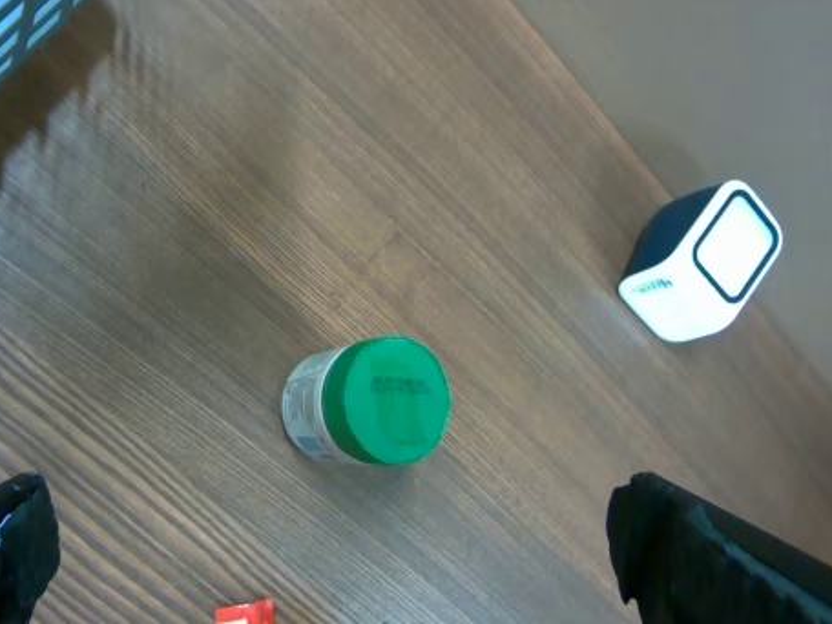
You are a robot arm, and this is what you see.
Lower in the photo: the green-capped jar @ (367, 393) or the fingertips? In the photo, the fingertips appear lower than the green-capped jar @ (367, 393).
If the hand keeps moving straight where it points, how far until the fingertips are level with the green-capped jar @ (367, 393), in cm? The green-capped jar @ (367, 393) is 17.4 cm ahead.
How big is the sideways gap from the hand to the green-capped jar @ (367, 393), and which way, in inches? 0.5 in right, more or less.
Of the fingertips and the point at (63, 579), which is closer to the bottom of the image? The point at (63, 579) is closer to the bottom edge than the fingertips.
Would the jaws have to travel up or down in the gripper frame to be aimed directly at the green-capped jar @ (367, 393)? Move the gripper down.
